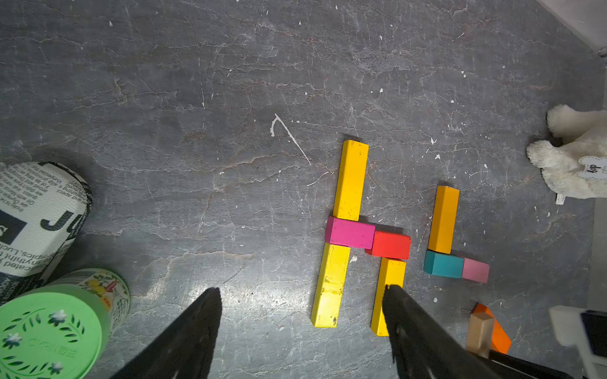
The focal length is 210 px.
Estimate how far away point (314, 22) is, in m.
0.263
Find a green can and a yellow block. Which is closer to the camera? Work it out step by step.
Green can: at (60, 321), depth ≈ 14.4 cm
Yellow block: at (447, 195), depth ≈ 31.1 cm
Depths: 14.4 < 31.1
Answer: green can
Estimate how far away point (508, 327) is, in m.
0.371
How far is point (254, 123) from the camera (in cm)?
23.7
